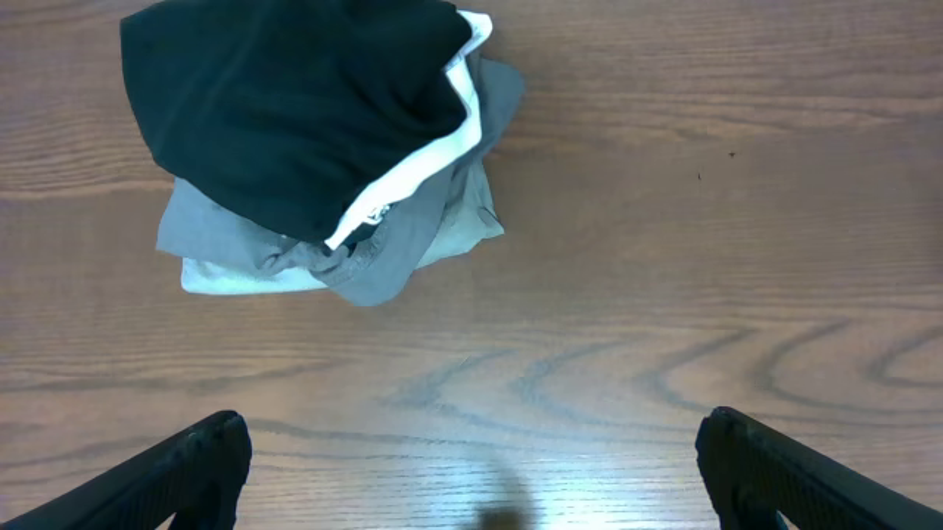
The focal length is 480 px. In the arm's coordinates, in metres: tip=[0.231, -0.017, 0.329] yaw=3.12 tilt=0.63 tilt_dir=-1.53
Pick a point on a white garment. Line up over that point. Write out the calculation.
White garment: at (394, 186)
Where the gripper would land: (489, 367)
Offset right in the image ≈ -0.069 m
Offset up in the image ≈ 0.133 m
Image right, in the arm's axes = (cos(yaw), sin(yaw)) = (cos(3.12), sin(3.12)) = (-1.000, 0.022)
Image up, in the arm's axes = (-sin(yaw), cos(yaw)) = (-0.022, -1.000)
Move = offset right · image right + offset up · image up = -0.069 · (-1.000, 0.022) + 0.133 · (-0.022, -1.000) = (0.066, -0.135) m
New position = tip + move = (0.231, -0.017) + (0.066, -0.135) = (0.297, -0.152) m
Distance to move = √(0.066² + (-0.135)²) = 0.150 m
Lined up to begin with (within 0.02 m)? 0.150 ≥ 0.02, so no
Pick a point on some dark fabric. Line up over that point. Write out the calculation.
Dark fabric: at (289, 90)
Where the gripper would land: (489, 367)
Offset right in the image ≈ -0.118 m
Offset up in the image ≈ 0.166 m
Image right, in the arm's axes = (cos(yaw), sin(yaw)) = (cos(3.12), sin(3.12)) = (-1.000, 0.022)
Image up, in the arm's axes = (-sin(yaw), cos(yaw)) = (-0.022, -1.000)
Move = offset right · image right + offset up · image up = -0.118 · (-1.000, 0.022) + 0.166 · (-0.022, -1.000) = (0.114, -0.169) m
New position = tip + move = (0.231, -0.017) + (0.114, -0.169) = (0.345, -0.186) m
Distance to move = √(0.114² + (-0.169)²) = 0.204 m
Lined up to begin with (within 0.02 m)? 0.204 ≥ 0.02, so no
